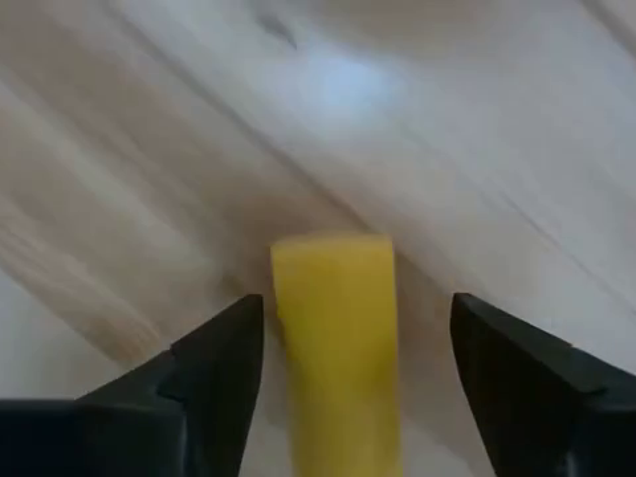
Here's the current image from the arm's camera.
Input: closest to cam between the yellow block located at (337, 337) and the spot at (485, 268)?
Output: The yellow block located at (337, 337).
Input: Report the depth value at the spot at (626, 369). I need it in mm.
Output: About 123 millimeters.
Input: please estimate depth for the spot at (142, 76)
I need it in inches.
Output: About 4.5 inches.
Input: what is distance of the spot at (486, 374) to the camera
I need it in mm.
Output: About 85 millimeters.
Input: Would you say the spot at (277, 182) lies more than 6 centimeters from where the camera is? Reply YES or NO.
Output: YES.
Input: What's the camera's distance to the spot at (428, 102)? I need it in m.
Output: About 0.113 meters.
